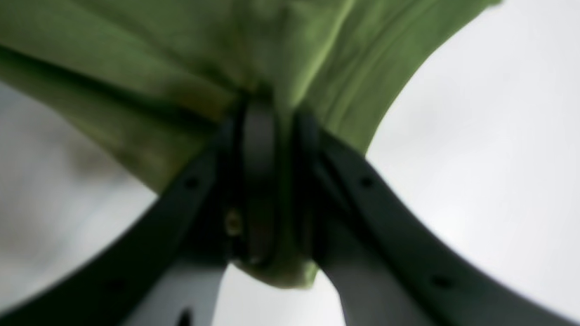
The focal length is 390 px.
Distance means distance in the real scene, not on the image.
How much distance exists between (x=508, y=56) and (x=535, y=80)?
24 millimetres

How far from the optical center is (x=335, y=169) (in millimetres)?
88

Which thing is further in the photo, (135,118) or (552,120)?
(552,120)

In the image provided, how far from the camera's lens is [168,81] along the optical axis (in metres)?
0.125

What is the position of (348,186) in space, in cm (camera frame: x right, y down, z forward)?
(1.2, 0.5, 8.2)

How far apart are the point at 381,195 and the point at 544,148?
8.10 inches

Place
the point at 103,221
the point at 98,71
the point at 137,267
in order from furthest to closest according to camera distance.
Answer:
the point at 103,221
the point at 98,71
the point at 137,267

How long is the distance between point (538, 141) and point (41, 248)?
0.885ft

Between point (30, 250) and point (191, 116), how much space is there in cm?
9.9

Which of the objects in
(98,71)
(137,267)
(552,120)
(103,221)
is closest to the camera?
(137,267)

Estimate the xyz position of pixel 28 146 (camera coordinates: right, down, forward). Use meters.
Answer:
(-0.109, -0.007, 0.157)

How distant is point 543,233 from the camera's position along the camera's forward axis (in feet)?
0.783

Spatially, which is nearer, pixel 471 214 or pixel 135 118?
pixel 135 118

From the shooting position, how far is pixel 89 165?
0.535ft

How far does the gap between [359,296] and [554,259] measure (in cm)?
22.2

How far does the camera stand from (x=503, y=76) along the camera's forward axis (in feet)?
0.742

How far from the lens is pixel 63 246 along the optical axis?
0.165m

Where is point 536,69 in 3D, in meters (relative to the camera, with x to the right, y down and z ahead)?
(0.146, -0.056, 0.230)

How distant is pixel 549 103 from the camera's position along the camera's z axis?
0.234 m

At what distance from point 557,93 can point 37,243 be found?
289 millimetres

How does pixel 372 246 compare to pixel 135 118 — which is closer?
pixel 372 246

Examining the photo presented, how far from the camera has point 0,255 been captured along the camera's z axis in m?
0.160

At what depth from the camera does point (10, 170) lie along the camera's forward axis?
0.514 feet
